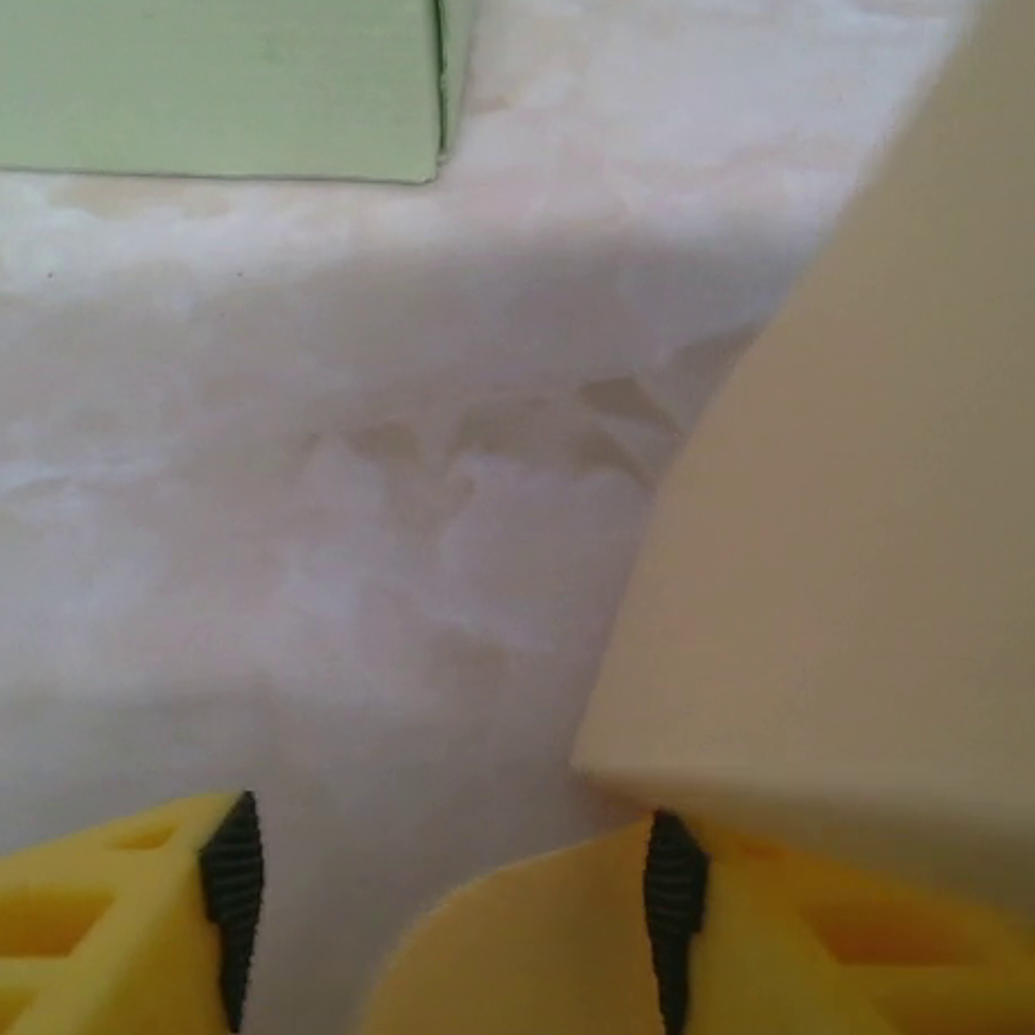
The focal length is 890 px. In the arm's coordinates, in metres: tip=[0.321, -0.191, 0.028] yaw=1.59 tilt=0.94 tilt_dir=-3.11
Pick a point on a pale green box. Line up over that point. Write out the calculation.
Pale green box: at (102, 68)
Spot straight below the gripper: (454, 860)
Error right in the picture ≈ -0.058 m
Error up in the picture ≈ 0.118 m
Picture right, in the arm's axes = (cos(yaw), sin(yaw)) = (cos(1.59), sin(1.59)) = (-0.019, 1.000)
Picture up, in the arm's axes = (-sin(yaw), cos(yaw)) = (-1.000, -0.019)
Move = error right × picture right + error up × picture up = -0.058 × (-0.019, 1.000) + 0.118 × (-1.000, -0.019) = (-0.117, -0.060) m
Goal = tip + move = (0.321, -0.191) + (-0.117, -0.060) = (0.204, -0.251) m
Distance to move = √((-0.117)² + (-0.060)²) = 0.131 m
Lined up before the move (within 0.02 m)? 0.131 ≥ 0.02, so no
